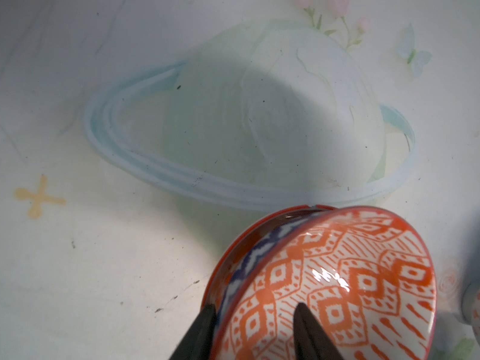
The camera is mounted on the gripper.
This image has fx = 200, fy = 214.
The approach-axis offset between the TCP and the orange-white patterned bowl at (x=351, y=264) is 0.030 m.
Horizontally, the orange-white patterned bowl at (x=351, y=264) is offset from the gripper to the right.
